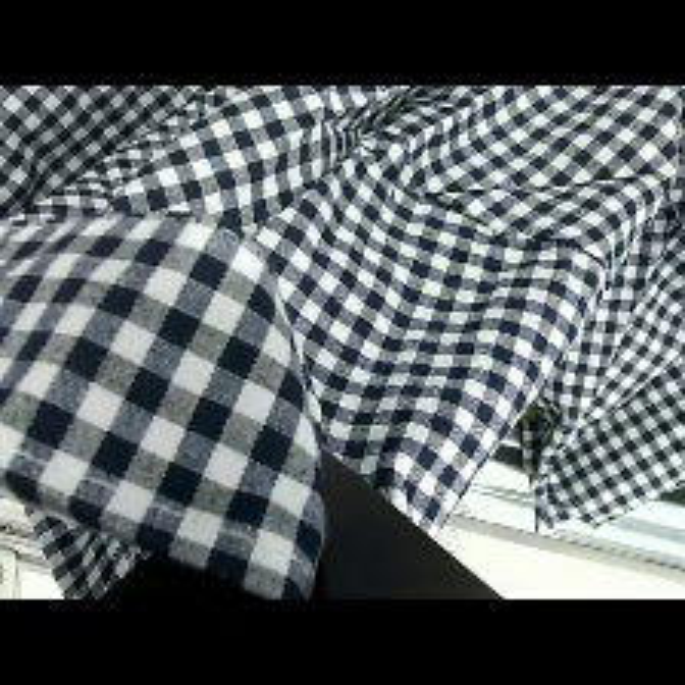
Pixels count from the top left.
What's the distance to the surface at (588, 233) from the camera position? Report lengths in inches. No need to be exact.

The distance between the lens and the surface at (588, 233) is 10 inches.

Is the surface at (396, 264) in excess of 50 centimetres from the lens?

no

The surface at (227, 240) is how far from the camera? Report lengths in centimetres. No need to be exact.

The z-distance from the camera to the surface at (227, 240) is 10 centimetres.

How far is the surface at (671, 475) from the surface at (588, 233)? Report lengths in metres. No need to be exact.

Measured in 3D, the distance from the surface at (671, 475) to the surface at (588, 233) is 0.17 metres.

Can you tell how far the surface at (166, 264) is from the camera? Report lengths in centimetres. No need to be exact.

From where the picture was taken, the surface at (166, 264) is about 9 centimetres away.

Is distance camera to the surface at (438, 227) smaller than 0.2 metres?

no

